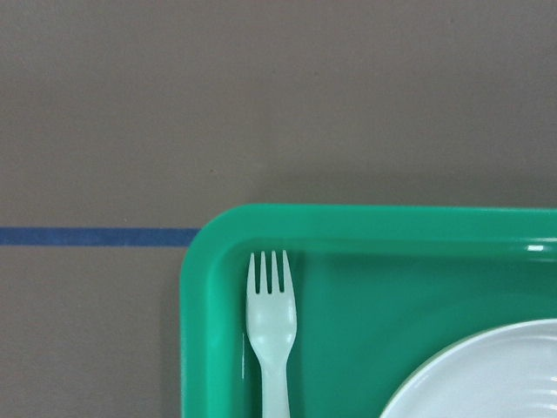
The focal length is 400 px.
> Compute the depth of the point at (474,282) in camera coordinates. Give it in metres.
Around 0.216 m.
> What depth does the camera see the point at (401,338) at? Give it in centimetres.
Maybe 21.8 cm.
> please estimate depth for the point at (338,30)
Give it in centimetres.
Depth: 22.0 cm.
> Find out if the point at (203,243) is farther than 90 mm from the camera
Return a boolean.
True
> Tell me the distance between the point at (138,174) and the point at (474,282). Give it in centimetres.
~19.4 cm
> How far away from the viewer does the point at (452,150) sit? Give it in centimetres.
Close to 22.0 cm.
